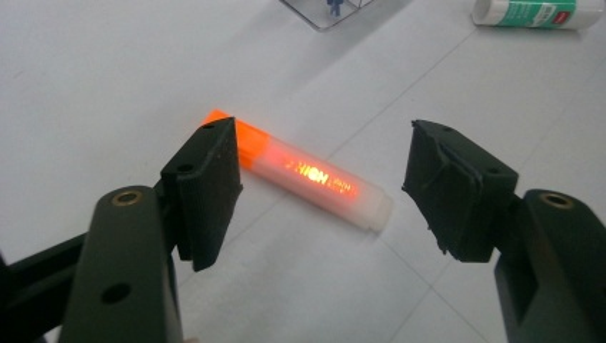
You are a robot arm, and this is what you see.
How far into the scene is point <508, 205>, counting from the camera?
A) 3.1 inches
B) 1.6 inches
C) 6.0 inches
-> A) 3.1 inches
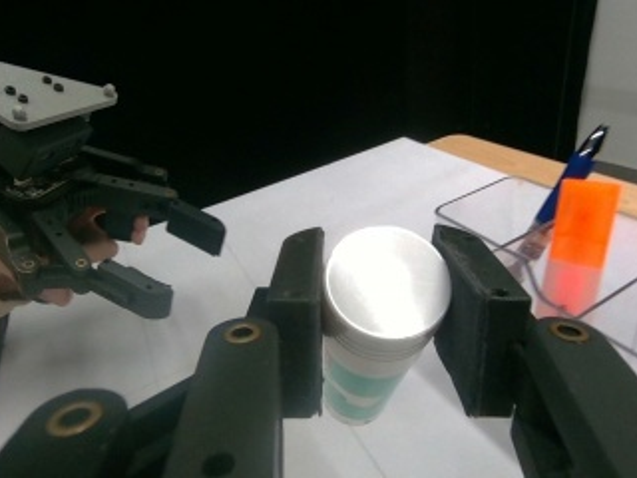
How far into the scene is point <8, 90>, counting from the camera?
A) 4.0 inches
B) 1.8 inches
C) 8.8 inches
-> C) 8.8 inches
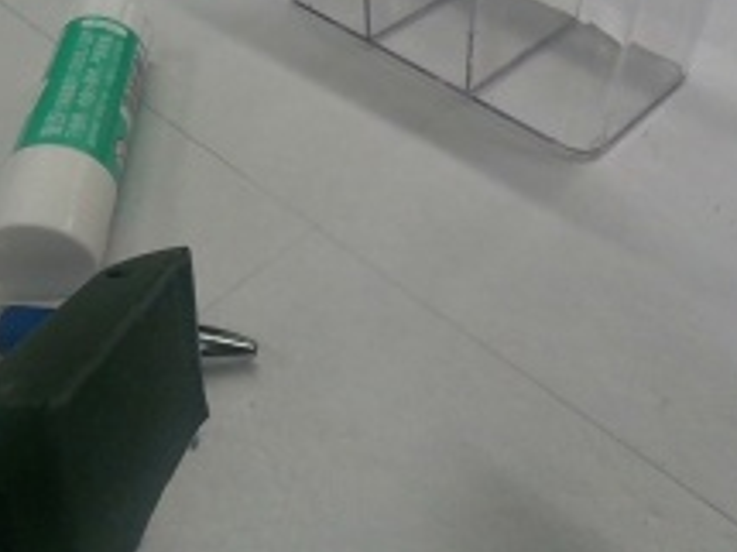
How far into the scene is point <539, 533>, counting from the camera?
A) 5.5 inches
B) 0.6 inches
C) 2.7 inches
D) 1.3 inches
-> A) 5.5 inches
